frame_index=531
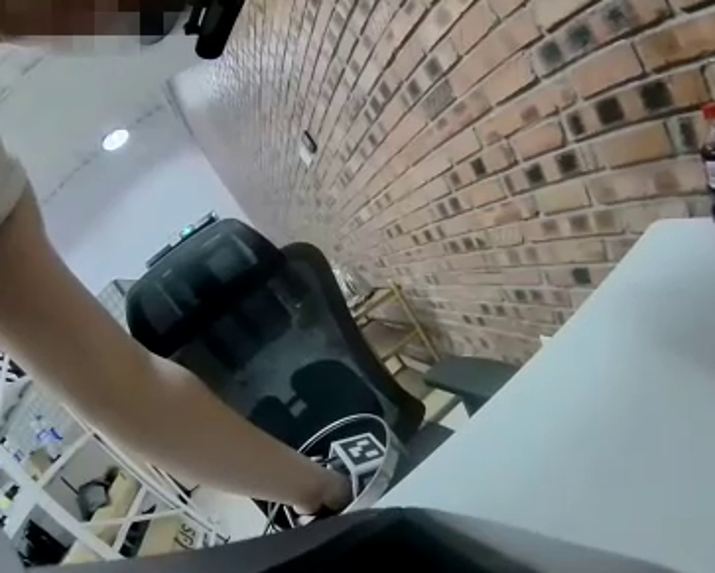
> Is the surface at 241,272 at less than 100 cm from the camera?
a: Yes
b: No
a: Yes
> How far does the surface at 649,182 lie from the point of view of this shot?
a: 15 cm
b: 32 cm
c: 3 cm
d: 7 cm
b: 32 cm
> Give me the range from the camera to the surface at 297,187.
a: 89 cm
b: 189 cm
b: 189 cm
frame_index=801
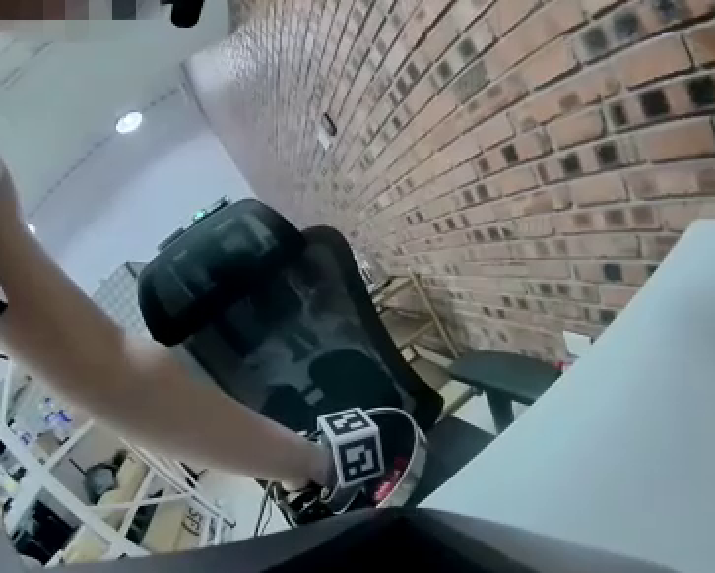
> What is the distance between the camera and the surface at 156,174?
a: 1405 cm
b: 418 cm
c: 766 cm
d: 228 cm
b: 418 cm
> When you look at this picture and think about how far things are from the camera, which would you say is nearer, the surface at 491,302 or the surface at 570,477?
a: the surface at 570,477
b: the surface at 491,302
a: the surface at 570,477
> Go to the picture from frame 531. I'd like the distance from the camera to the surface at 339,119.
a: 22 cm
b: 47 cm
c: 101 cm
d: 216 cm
c: 101 cm
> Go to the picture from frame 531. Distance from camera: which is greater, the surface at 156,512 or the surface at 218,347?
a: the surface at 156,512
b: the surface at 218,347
a: the surface at 156,512
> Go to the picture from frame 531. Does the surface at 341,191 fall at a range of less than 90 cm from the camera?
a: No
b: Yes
a: No
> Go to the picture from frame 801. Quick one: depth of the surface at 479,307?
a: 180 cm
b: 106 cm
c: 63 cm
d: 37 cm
b: 106 cm
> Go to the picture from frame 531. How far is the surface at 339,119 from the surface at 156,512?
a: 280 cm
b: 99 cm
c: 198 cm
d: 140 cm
c: 198 cm
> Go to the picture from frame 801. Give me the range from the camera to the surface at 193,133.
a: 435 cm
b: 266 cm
a: 435 cm
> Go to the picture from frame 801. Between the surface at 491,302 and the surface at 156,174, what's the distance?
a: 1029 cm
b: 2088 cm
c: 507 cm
c: 507 cm
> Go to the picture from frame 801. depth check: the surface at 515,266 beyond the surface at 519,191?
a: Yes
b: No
a: Yes
